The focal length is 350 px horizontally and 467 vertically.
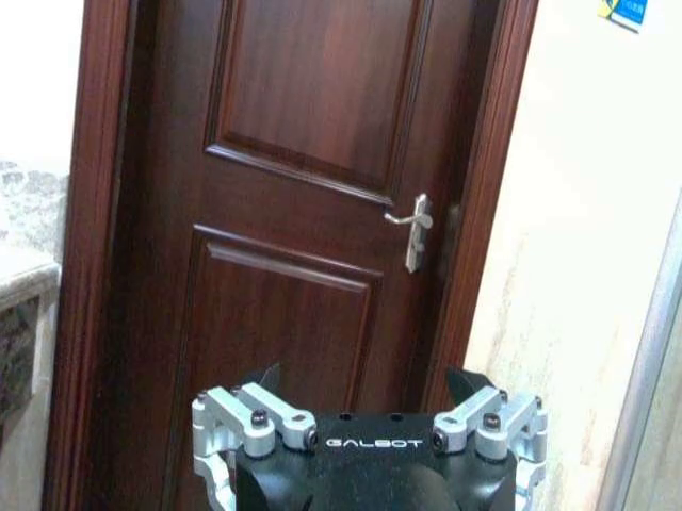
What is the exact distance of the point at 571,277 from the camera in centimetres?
83.9

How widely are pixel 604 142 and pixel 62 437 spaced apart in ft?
4.156

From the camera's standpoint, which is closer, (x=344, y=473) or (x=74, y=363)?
(x=344, y=473)

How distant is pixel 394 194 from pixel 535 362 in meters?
0.463

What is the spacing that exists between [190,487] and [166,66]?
2.415 feet

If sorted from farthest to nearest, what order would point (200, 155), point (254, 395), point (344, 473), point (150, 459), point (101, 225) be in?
point (150, 459) → point (200, 155) → point (101, 225) → point (254, 395) → point (344, 473)

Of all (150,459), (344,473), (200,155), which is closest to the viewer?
(344,473)

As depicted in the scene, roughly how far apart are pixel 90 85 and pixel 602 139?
1.084 m

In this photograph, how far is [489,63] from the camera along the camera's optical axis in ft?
2.481

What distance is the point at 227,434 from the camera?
0.163 meters

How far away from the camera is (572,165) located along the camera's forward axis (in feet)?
2.654

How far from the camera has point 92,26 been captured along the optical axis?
0.619 metres

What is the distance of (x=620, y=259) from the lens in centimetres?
85.6

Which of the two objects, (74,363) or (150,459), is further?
(150,459)

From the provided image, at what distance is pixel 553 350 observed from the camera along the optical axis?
85.3 centimetres

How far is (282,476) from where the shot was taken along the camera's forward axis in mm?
128

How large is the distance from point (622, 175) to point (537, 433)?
921 millimetres

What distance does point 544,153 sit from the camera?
2.607 ft

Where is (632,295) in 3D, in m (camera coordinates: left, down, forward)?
(-0.721, 0.071, 0.873)

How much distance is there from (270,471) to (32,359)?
0.764m

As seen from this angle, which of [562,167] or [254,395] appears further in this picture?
[562,167]

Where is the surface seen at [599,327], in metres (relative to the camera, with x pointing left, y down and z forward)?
(-0.635, 0.131, 0.868)

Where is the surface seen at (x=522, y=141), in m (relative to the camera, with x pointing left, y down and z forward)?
(-0.398, -0.198, 0.783)
